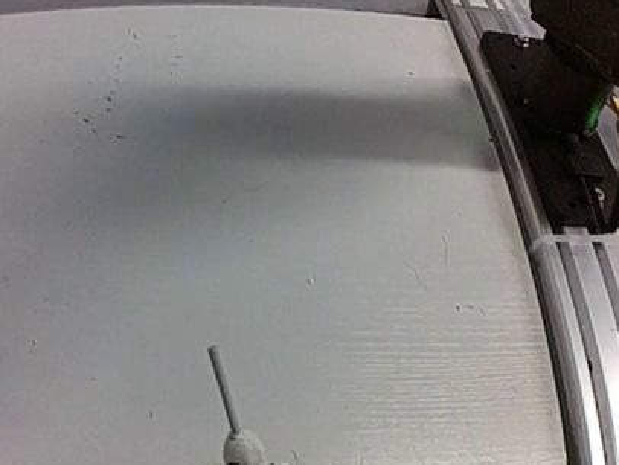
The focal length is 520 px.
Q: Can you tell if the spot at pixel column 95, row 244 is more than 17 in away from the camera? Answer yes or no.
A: no
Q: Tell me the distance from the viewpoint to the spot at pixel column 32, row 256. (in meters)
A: Roughly 0.279 m.
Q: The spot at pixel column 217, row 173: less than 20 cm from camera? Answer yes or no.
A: no
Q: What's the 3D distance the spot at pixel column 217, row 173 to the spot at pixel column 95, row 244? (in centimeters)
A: They're about 9.0 cm apart.
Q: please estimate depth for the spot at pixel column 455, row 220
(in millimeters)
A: About 326 mm from the camera.
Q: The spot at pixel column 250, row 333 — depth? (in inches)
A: That's 10.6 in.
